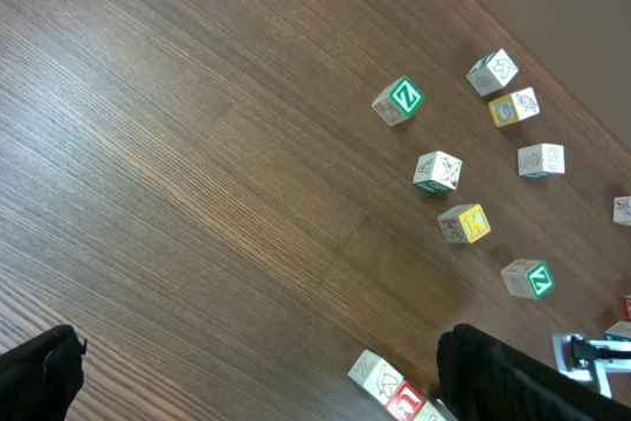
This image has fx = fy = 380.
To be horizontally centred in the photo, the pale cube at <437, 167> would need to move left.
In the image, the sideways direction toward the neighbour cube at <494, 69> for the gripper is right.
Along the image's vertical axis, the neighbour cube at <494, 69> is displaced from the pale cube at <437, 167> in this direction: up.
